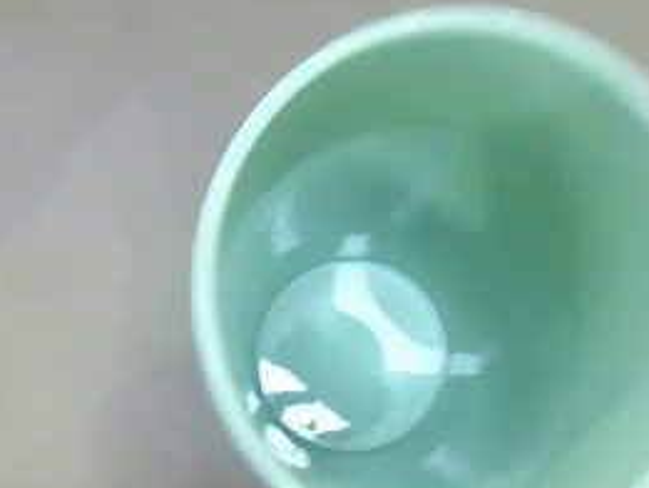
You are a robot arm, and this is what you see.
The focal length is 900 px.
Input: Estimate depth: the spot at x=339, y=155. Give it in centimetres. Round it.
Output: ~19 centimetres
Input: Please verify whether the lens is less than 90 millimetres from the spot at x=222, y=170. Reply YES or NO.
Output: NO
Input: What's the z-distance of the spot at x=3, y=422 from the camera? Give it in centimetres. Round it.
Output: ~27 centimetres
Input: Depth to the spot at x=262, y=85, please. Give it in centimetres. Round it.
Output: ~30 centimetres
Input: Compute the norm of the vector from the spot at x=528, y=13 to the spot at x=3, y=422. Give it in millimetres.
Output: ~234 millimetres
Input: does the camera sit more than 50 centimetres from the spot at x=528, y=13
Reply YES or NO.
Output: NO
